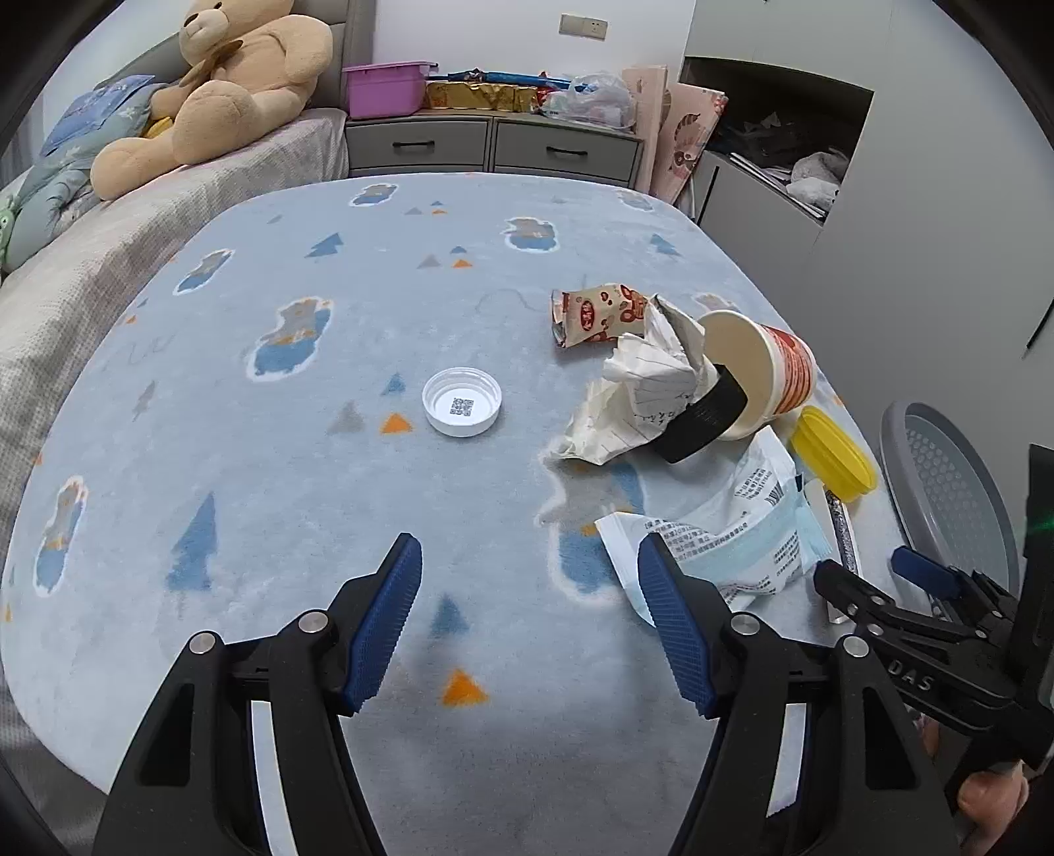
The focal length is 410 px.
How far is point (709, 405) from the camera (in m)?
0.17
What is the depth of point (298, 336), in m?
0.23
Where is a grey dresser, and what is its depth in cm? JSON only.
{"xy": [429, 141], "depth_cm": 93.4}
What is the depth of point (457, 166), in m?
1.02
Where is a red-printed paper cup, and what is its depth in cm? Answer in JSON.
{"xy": [774, 367], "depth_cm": 17.4}
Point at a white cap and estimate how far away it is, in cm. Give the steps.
Location: (462, 400)
Edges: (423, 401), (500, 401)
Span in the image = 500 - 423 = 77 px
Actual span ≈ 4.1 cm
Depth = focal length × actual span / span in the image = 410 × 4.1 / 77 = 21.8 cm
